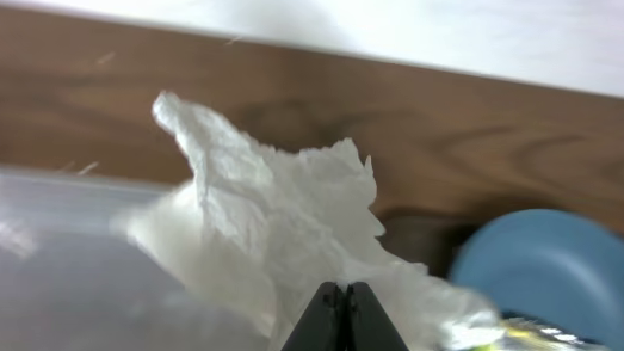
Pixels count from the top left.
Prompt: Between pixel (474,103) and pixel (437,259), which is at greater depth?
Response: pixel (474,103)

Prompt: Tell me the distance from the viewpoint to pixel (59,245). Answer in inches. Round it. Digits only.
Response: 13

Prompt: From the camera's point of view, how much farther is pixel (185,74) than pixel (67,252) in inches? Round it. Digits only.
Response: 3

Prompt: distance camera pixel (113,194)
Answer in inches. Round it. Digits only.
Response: 14

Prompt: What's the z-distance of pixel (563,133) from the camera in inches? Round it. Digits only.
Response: 16

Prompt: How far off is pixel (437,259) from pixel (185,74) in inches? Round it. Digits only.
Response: 12

